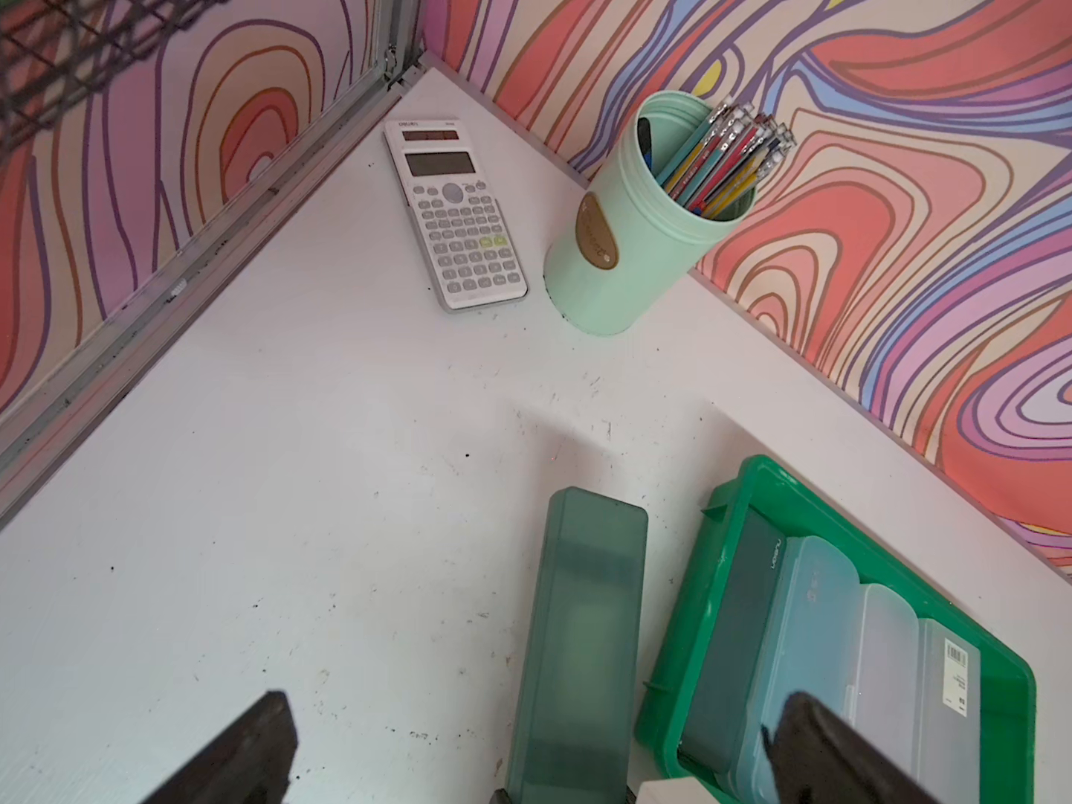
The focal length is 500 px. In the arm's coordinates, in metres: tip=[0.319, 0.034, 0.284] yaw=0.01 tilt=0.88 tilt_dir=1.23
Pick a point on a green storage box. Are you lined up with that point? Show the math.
Green storage box: pixel (765, 488)
Spot straight below the gripper: (379, 653)
Error right in the image ~ 0.312 m
Error up in the image ~ 0.121 m
Image right, in the arm's axes = (cos(yaw), sin(yaw)) = (cos(0.01), sin(0.01)) = (1.000, 0.010)
Image up, in the arm's axes = (-sin(yaw), cos(yaw)) = (-0.010, 1.000)
Move = error right * image right + error up * image up = 0.312 * (1.000, 0.010) + 0.121 * (-0.010, 1.000) = (0.311, 0.124) m
Target = tip + move = (0.319, 0.034) + (0.311, 0.124) = (0.630, 0.158) m
Distance to move = sqrt(0.311**2 + 0.124**2) = 0.335 m
Lined up (within 0.02 m)? 0.335 >= 0.02, so no
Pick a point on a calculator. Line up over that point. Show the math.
Calculator: pixel (458, 218)
Spot straight below the gripper: (379, 653)
Error right in the image ~ 0.033 m
Error up in the image ~ 0.327 m
Image right, in the arm's axes = (cos(yaw), sin(yaw)) = (cos(0.01), sin(0.01)) = (1.000, 0.010)
Image up, in the arm's axes = (-sin(yaw), cos(yaw)) = (-0.010, 1.000)
Move = error right * image right + error up * image up = 0.033 * (1.000, 0.010) + 0.327 * (-0.010, 1.000) = (0.030, 0.327) m
Target = tip + move = (0.319, 0.034) + (0.030, 0.327) = (0.349, 0.361) m
Distance to move = sqrt(0.030**2 + 0.327**2) = 0.328 m
Lined up before moving (within 0.02 m)? 0.328 >= 0.02, so no
